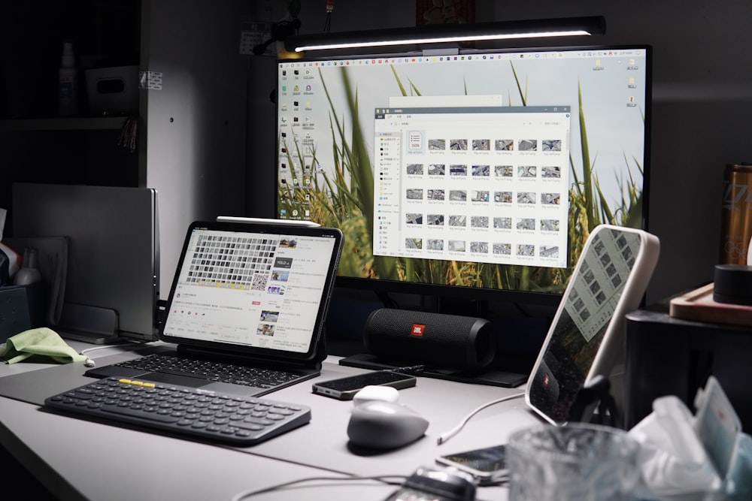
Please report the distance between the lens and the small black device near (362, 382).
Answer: Roughly 1.45 meters
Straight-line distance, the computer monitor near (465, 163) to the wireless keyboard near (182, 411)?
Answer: Roughly 0.51 meters
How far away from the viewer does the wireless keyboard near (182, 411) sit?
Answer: Roughly 1.31 meters
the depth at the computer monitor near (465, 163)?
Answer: Roughly 1.57 meters
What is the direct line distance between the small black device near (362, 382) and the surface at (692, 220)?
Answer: Roughly 0.50 meters
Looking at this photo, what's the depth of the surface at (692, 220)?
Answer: Roughly 1.59 meters
